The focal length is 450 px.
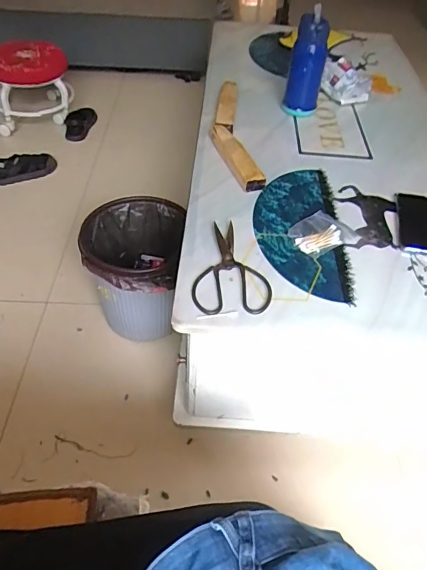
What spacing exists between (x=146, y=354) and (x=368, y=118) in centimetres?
79.3

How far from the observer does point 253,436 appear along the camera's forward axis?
91.4cm

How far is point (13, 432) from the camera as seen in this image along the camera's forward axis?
0.914 metres

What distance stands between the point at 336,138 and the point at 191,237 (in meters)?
0.477

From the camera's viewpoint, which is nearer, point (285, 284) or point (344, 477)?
point (285, 284)

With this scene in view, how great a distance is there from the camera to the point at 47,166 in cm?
154.6

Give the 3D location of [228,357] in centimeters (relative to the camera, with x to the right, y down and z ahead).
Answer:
(2.4, 11.4, 70.7)

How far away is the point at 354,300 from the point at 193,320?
25.0 centimetres

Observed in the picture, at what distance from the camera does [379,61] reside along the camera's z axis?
1.397 metres

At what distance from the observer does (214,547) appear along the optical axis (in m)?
0.375

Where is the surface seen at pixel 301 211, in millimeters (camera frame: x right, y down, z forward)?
(164, -136, 837)

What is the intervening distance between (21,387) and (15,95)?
1177 mm

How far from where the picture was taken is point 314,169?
94.7 cm

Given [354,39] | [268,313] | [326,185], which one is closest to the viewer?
[268,313]

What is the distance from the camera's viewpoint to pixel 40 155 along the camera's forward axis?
153.4cm

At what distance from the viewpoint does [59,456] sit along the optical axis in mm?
892

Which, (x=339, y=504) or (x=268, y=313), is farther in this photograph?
(x=339, y=504)

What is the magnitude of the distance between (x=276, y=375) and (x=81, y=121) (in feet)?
4.569

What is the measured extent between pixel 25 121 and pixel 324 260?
1.418 m

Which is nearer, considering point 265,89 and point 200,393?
point 200,393

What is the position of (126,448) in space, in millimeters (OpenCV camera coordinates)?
(-173, 327, 906)

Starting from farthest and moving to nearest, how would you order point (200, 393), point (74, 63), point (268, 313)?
point (74, 63)
point (200, 393)
point (268, 313)

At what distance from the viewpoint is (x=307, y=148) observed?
3.293ft
